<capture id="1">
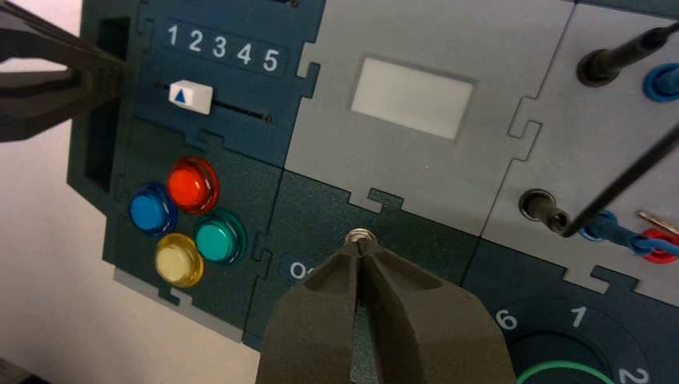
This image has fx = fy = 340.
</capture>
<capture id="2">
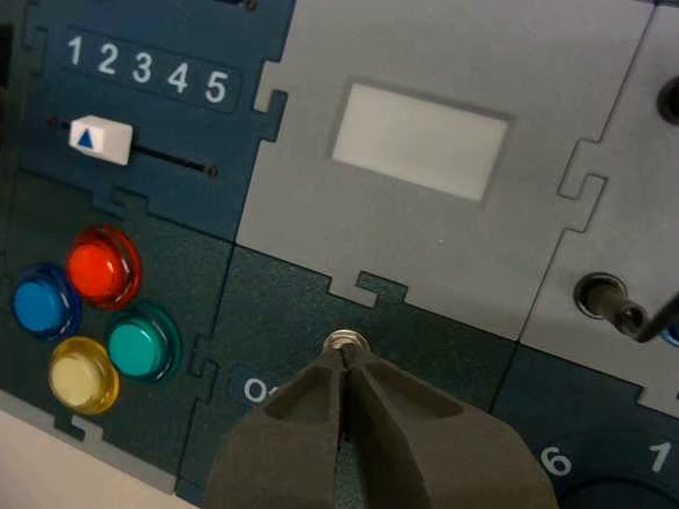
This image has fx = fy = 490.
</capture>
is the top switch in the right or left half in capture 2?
left
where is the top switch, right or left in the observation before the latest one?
left
